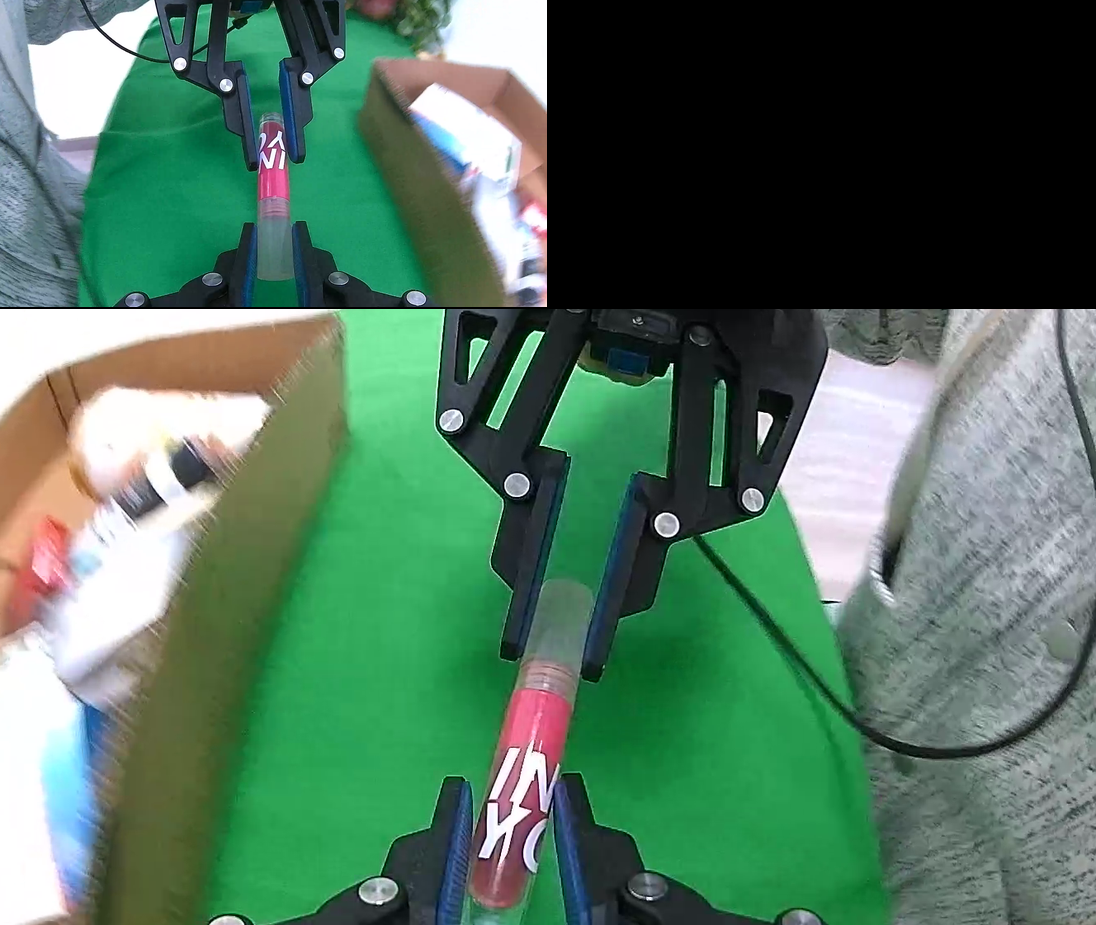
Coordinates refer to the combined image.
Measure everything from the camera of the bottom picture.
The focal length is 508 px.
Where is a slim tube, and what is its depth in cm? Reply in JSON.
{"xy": [531, 737], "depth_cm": 13.6}
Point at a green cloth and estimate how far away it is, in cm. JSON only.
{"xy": [379, 605], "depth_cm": 24.9}
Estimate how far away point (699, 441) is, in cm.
12.7
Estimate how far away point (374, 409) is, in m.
0.343
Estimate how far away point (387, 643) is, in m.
0.238
